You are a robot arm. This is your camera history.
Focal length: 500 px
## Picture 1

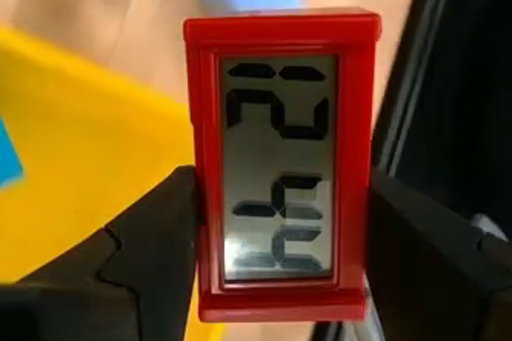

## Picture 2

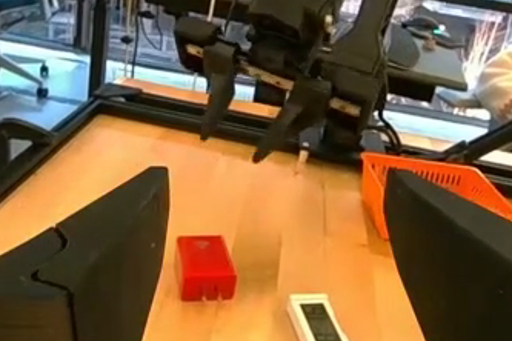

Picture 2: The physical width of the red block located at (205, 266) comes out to 0.05 m.
